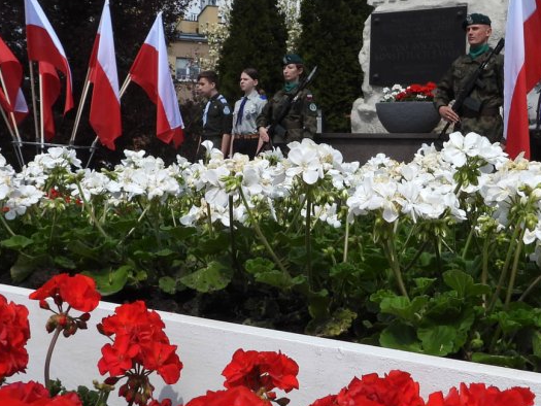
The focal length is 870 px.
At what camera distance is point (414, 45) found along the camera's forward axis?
977 centimetres

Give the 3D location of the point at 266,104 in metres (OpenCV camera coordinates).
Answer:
(-0.03, -1.04, 9.21)

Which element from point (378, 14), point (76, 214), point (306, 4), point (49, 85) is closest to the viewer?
point (76, 214)

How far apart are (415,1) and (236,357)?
29.3ft

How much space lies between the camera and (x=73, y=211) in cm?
483

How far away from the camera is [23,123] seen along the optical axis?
1350 cm

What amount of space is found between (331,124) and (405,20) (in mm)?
11950

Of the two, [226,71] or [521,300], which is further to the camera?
[226,71]

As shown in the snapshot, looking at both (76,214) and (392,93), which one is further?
(392,93)

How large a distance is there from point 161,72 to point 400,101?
261cm

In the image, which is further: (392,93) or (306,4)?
(306,4)

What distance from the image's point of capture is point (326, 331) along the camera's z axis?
271cm

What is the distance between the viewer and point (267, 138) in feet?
28.8

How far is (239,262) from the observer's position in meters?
3.26

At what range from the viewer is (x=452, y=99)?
7.08m

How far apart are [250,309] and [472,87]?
4325 mm

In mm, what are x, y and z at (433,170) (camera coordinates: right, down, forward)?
(550, -110, 2878)

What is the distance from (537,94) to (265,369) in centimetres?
524

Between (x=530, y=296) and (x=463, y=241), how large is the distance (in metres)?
0.85

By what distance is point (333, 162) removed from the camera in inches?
113

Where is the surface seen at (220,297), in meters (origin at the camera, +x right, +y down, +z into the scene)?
(-0.18, 0.35, 3.28)

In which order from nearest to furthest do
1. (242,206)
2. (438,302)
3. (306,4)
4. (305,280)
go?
(438,302) < (305,280) < (242,206) < (306,4)

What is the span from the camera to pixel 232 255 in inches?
126
